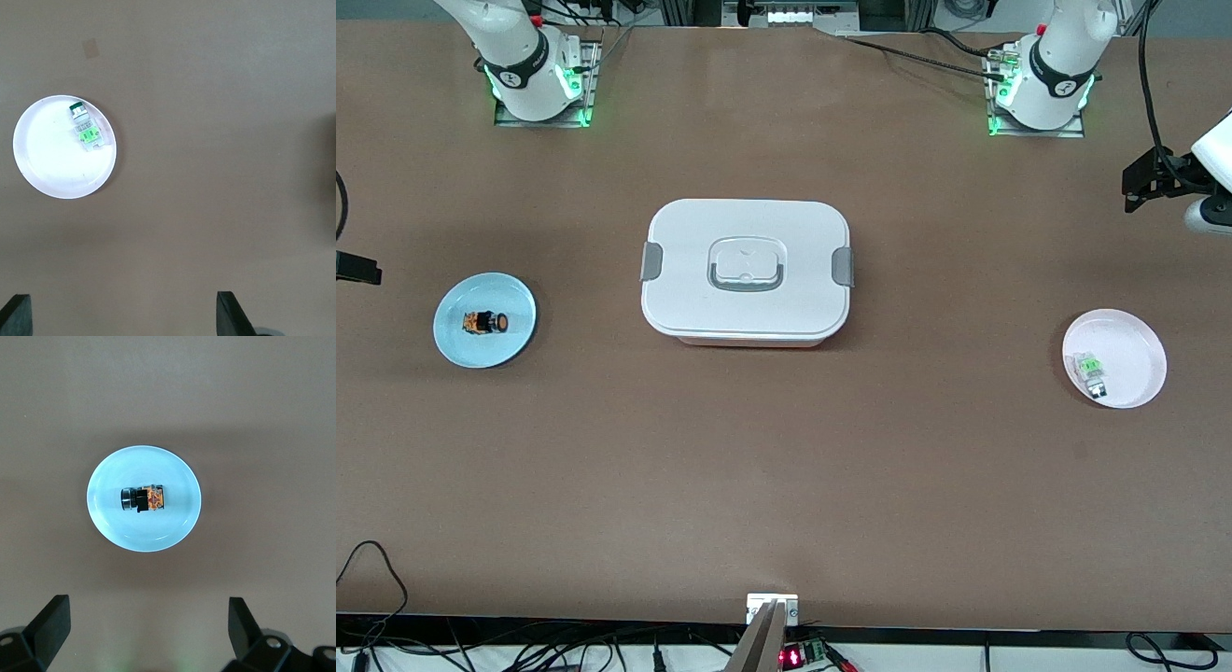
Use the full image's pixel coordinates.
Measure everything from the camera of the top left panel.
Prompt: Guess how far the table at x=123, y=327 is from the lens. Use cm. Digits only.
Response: 63.9

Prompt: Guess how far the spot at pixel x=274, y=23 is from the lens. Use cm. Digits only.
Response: 54.2

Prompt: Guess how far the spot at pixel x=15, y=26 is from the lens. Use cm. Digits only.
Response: 52.3

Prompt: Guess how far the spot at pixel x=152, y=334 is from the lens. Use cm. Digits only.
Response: 64.4

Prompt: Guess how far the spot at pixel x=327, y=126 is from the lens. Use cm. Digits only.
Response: 57.8

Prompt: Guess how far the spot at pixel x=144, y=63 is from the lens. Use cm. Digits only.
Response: 54.4

